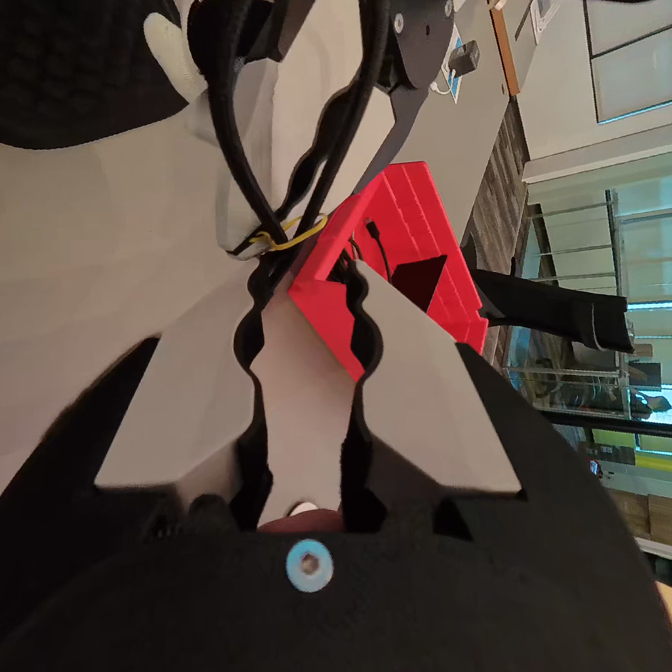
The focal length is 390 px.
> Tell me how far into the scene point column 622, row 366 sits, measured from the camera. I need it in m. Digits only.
3.978
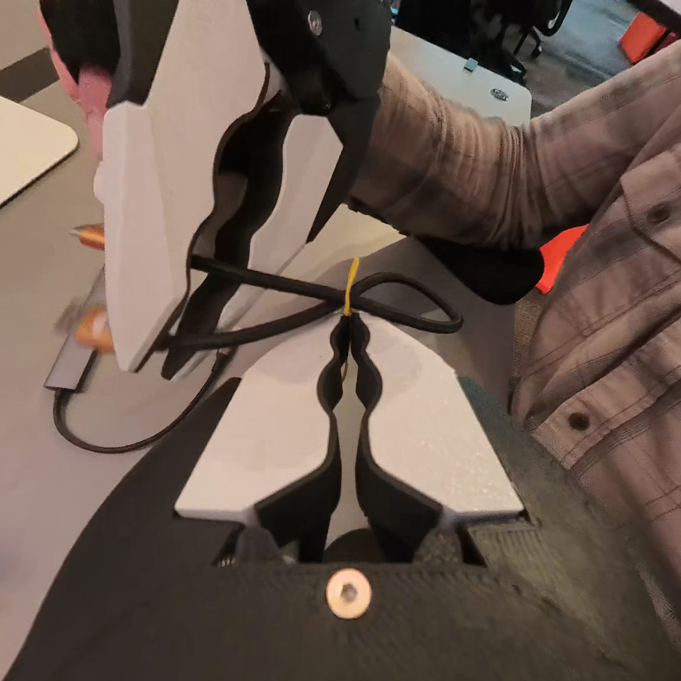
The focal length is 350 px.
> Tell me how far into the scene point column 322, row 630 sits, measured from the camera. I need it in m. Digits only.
0.045
